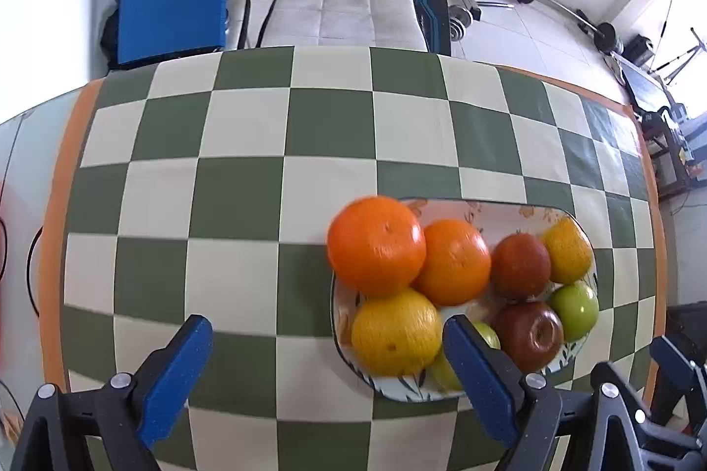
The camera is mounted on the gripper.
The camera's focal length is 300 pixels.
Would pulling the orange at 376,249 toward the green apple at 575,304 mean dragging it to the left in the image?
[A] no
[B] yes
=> A
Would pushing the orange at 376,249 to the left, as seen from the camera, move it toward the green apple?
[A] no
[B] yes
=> A
